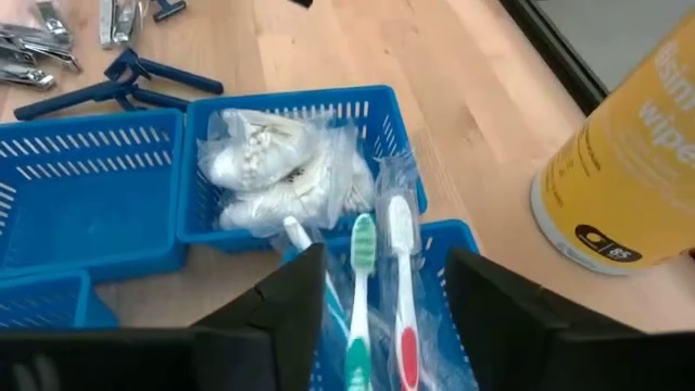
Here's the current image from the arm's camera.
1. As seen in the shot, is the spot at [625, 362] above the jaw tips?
no
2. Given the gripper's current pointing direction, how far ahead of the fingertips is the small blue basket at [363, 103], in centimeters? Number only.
18.1
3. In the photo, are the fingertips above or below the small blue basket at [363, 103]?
below
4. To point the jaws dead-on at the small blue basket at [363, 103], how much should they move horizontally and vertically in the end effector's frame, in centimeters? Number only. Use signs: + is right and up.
-0.1, 2.7
